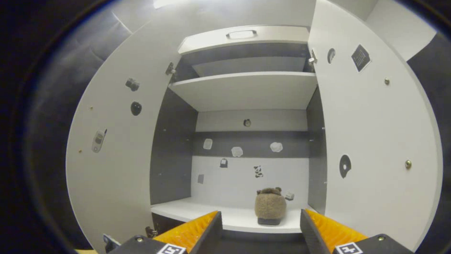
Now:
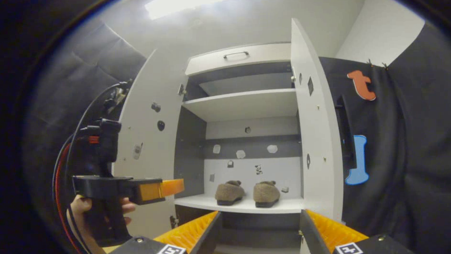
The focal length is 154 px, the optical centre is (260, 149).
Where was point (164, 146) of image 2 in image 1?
[138, 135]
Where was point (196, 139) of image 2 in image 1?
[183, 131]
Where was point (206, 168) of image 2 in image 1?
[194, 166]
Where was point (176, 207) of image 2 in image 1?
[153, 215]
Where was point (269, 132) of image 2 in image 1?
[273, 126]
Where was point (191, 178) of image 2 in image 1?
[174, 178]
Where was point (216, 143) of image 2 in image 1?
[208, 137]
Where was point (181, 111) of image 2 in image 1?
[166, 94]
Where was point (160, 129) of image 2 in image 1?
[135, 113]
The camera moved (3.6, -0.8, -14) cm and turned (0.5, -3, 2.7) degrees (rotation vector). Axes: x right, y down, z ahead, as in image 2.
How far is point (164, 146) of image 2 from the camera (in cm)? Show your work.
Match in image 1: (138, 135)
Lens distortion: too large to triangulate
Depth by eye ≈ 46.2 cm
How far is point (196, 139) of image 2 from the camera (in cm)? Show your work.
Match in image 1: (183, 131)
Lens distortion: too large to triangulate
Depth by eye ≈ 69.7 cm
